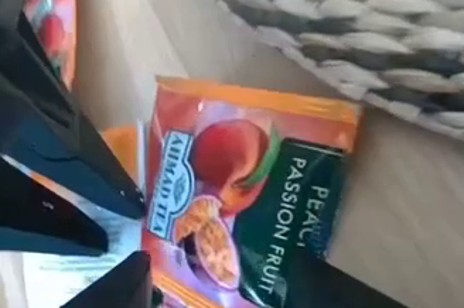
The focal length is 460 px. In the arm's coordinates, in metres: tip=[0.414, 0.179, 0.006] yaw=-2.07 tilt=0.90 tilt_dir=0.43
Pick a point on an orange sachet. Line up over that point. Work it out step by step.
Orange sachet: at (248, 218)
Going straight down, the gripper lands at: (252, 281)
Offset right in the image ≈ -0.001 m
Offset up in the image ≈ 0.016 m
Image right, in the arm's axes = (cos(yaw), sin(yaw)) = (cos(-2.07), sin(-2.07)) = (-0.479, -0.878)
Image up, in the arm's axes = (-sin(yaw), cos(yaw)) = (0.878, -0.479)
Move = offset right × image right + offset up × image up = -0.001 × (-0.479, -0.878) + 0.016 × (0.878, -0.479) = (0.015, -0.007) m
New position = tip + move = (0.414, 0.179) + (0.015, -0.007) = (0.429, 0.172) m
Length of the move = √(0.015² + (-0.007)²) = 0.017 m
Lined up already (within 0.02 m)? 0.017 < 0.02, so yes
